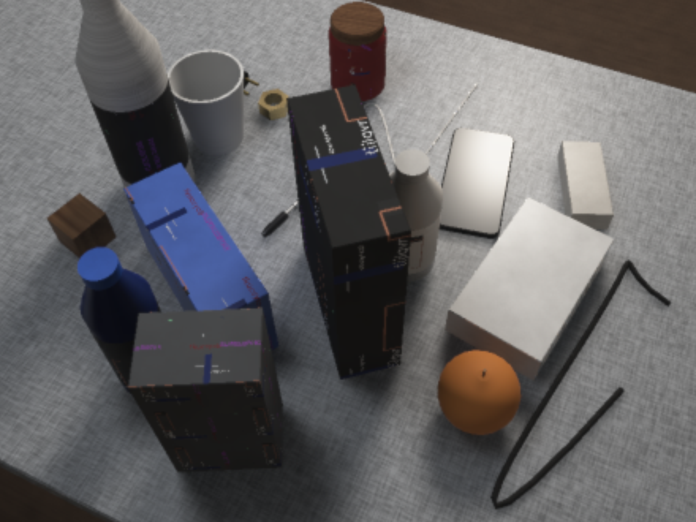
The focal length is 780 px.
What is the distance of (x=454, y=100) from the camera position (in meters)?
0.916

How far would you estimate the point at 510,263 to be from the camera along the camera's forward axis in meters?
0.740

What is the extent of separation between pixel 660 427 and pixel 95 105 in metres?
0.586

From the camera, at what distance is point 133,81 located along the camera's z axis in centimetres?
68.2

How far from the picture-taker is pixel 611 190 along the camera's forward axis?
836 mm

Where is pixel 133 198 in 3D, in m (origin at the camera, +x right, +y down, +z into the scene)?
(-0.198, -0.058, 0.716)

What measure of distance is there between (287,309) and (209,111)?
0.223 meters

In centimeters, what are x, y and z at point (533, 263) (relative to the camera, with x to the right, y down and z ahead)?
(17.7, 0.2, 74.0)

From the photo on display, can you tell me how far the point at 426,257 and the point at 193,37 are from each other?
46.2 centimetres

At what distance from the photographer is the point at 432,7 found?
2.290 metres

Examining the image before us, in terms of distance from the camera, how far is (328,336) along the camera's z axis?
741mm

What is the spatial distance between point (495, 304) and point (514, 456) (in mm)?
134

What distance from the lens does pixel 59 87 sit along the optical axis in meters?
0.940

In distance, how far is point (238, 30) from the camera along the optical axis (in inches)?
39.08

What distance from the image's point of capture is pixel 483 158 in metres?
0.853

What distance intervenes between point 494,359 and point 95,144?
0.519 metres

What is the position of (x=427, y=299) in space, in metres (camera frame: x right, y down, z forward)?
(0.079, 0.038, 0.765)
